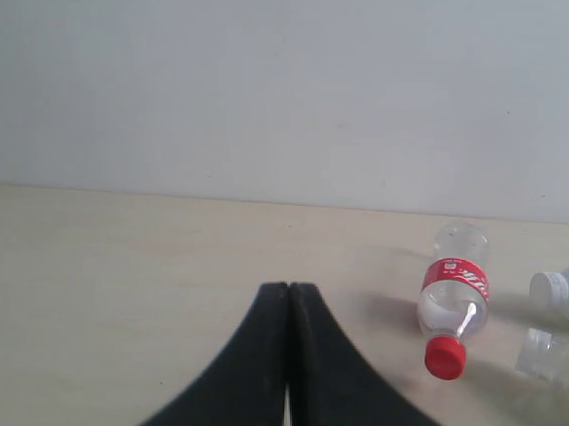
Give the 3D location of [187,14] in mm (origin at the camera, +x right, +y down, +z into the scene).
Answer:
(-117, -241, 586)

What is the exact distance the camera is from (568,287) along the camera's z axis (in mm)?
497

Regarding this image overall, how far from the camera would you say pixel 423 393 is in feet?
1.348

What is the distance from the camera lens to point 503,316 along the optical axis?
0.521m

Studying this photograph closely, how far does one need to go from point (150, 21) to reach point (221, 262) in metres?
0.304

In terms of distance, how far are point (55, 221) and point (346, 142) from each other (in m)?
0.388

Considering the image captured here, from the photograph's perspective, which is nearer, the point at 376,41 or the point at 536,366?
the point at 536,366

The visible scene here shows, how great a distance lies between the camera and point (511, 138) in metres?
0.692

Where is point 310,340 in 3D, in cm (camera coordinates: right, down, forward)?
(0.5, 2.3, 8.9)

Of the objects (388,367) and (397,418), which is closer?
(397,418)

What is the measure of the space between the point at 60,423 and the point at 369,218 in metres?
0.468

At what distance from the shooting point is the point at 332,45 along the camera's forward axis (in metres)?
0.613

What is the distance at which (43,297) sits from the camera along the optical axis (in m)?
0.473

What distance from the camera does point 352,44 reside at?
0.614 metres

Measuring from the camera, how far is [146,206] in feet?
2.180

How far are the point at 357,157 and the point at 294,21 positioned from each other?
8.13 inches

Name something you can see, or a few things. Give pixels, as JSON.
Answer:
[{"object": "clear bottle", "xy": [453, 296]}]

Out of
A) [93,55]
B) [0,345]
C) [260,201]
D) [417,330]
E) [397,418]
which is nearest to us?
[397,418]
